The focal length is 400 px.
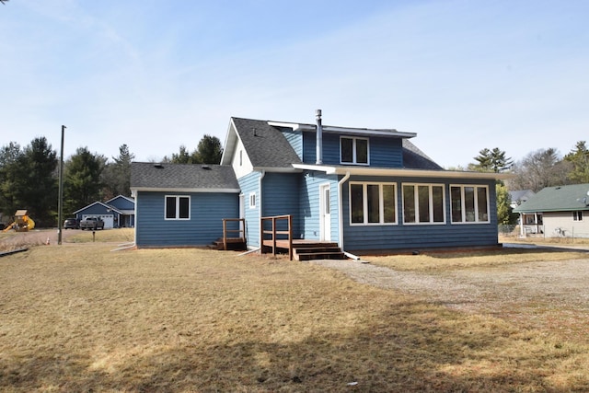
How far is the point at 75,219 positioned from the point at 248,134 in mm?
39569

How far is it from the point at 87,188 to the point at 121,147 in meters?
24.9

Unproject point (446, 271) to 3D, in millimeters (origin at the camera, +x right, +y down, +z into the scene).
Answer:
(3550, 1737, 9375)

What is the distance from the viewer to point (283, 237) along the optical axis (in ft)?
50.8

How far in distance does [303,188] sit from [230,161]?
287 inches

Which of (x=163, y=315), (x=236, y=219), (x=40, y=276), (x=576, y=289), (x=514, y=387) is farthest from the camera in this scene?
(x=236, y=219)

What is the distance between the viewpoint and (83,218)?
165 ft

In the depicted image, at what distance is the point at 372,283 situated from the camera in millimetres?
7613

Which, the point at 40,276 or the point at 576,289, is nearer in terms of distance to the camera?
the point at 576,289

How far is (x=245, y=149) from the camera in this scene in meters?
16.4

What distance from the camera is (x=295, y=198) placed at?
1597 cm

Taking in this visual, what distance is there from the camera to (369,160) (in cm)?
1716

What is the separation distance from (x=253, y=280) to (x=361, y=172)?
18.3ft

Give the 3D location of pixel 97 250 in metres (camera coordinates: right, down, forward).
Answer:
(-8.70, 2.39, 17.72)

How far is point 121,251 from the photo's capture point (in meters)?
17.0

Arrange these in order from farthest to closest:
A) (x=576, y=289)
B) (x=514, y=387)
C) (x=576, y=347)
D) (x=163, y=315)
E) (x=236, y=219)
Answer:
(x=236, y=219) > (x=576, y=289) > (x=163, y=315) > (x=576, y=347) > (x=514, y=387)

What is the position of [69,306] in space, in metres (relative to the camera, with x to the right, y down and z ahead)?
(-3.43, 1.68, 6.13)

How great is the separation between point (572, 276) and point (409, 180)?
5.95m

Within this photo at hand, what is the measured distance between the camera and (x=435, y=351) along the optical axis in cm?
385

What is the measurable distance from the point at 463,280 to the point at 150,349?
611 centimetres

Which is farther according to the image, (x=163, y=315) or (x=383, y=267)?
(x=383, y=267)

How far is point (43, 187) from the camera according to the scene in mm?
52031

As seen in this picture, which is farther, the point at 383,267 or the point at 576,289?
the point at 383,267
